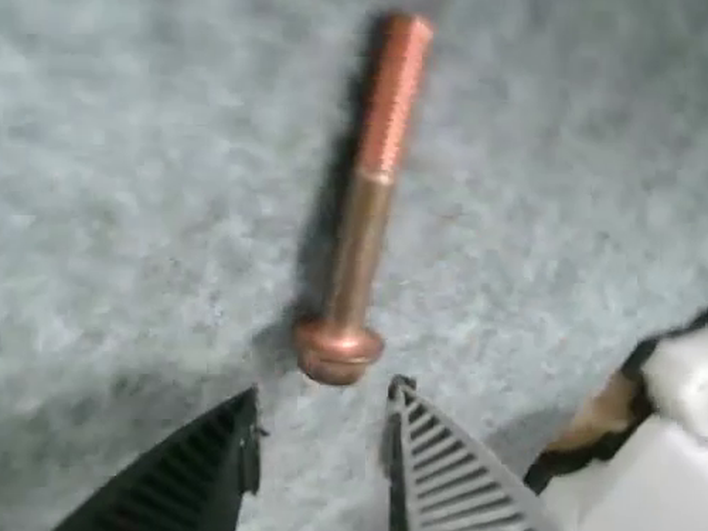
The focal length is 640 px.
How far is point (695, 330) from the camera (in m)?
0.187
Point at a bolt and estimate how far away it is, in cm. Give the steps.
Location: (367, 207)
Edges: (331, 385), (391, 14)
Apparent size = sqrt((391 - 331)**2 + (385 - 14)**2) = 376 px
Actual size ~ 7.4 cm
Distance = focal length * actual size / apparent size = 640 * 7.4 / 376 = 12.6 cm
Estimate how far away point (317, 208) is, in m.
0.131
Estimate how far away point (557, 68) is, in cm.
13.0
